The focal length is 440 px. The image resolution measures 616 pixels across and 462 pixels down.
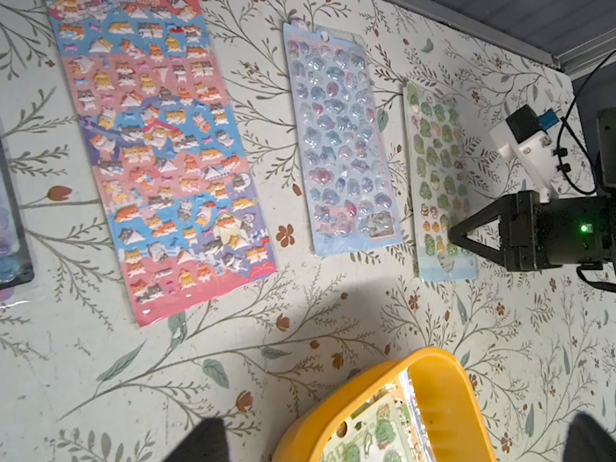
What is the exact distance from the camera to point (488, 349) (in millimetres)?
459

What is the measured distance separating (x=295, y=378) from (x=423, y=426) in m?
0.110

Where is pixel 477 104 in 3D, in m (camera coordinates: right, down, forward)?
(0.215, -0.150, 0.522)

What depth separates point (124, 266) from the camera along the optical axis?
0.291 metres

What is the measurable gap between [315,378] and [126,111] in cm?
21.6

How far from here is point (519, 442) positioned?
0.460 meters

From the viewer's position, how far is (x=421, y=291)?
16.48 inches

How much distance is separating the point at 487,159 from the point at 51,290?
0.443 metres

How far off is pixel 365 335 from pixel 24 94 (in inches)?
10.83

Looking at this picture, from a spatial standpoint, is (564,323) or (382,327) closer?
(382,327)

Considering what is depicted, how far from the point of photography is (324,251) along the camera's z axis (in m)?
0.366

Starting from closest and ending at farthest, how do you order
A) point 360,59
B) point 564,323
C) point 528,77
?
point 360,59 < point 564,323 < point 528,77

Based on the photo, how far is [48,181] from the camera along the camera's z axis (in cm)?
27.9

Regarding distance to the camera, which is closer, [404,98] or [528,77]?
[404,98]

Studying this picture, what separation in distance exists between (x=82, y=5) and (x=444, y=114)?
0.349 metres

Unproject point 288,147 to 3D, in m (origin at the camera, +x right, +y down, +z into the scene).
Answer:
(-0.012, -0.064, 0.366)

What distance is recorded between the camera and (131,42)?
0.313 metres

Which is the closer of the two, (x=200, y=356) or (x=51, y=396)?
(x=51, y=396)

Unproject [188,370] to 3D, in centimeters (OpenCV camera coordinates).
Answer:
(-6.9, 7.8, 30.2)

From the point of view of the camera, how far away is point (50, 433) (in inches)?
10.43

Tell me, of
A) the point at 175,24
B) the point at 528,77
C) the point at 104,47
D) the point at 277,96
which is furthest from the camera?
the point at 528,77

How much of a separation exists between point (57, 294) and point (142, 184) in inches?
2.85

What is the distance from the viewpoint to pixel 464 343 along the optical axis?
0.440 m
